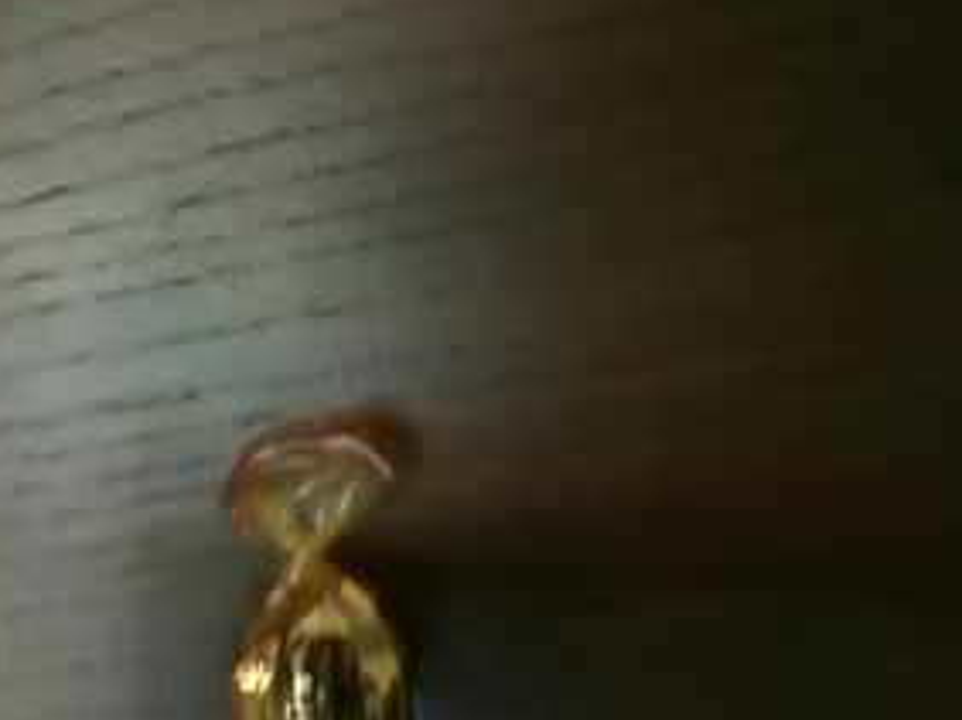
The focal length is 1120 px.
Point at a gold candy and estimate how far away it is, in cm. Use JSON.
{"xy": [315, 684], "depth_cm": 11.9}
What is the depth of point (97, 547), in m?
0.132
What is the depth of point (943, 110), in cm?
11.8
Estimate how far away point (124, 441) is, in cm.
12.9
